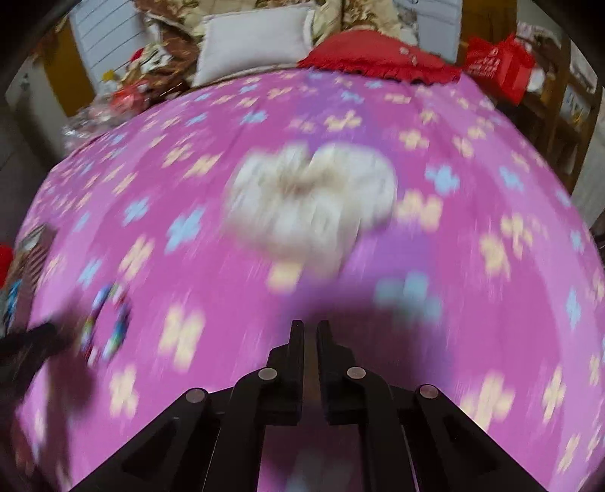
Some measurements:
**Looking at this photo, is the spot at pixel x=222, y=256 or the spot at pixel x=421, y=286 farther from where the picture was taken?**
The spot at pixel x=222, y=256

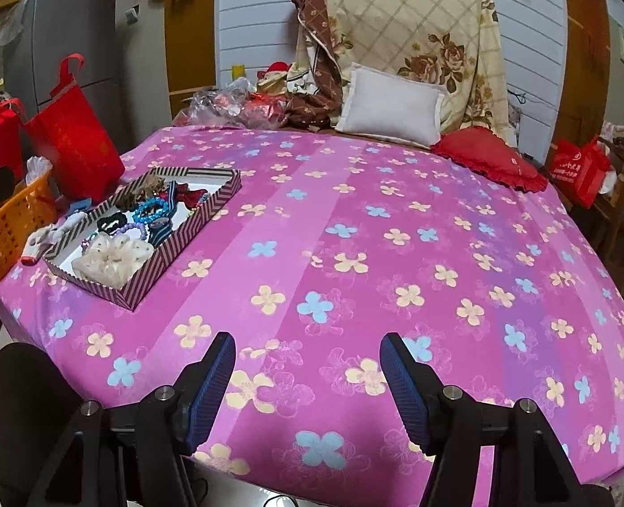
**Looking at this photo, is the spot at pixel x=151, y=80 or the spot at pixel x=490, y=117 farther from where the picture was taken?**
The spot at pixel x=151, y=80

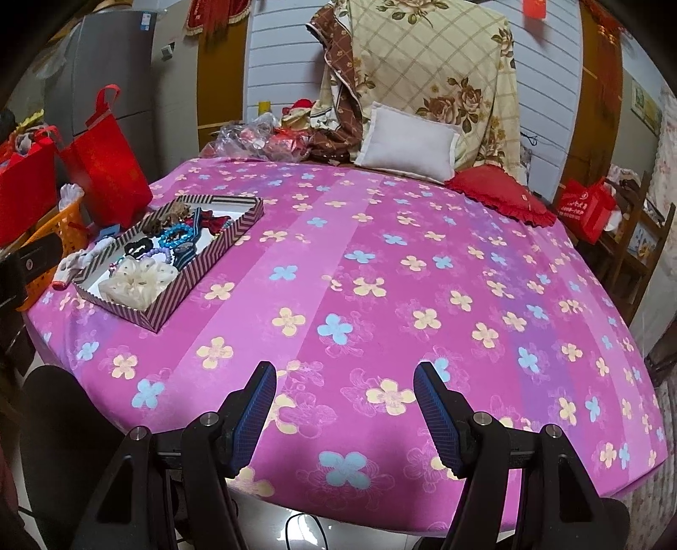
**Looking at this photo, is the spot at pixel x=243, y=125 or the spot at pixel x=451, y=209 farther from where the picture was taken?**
The spot at pixel x=243, y=125

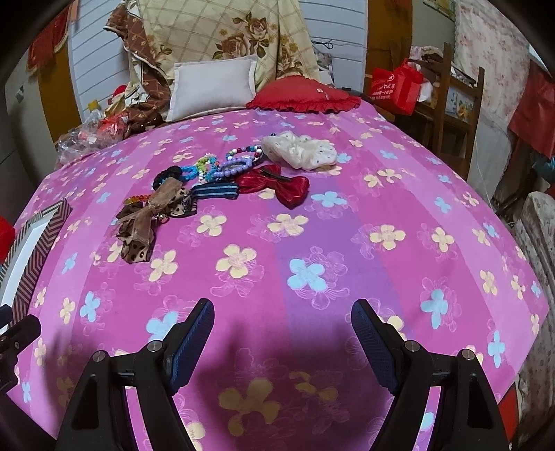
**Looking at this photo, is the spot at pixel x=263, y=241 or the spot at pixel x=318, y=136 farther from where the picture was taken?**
The spot at pixel x=318, y=136

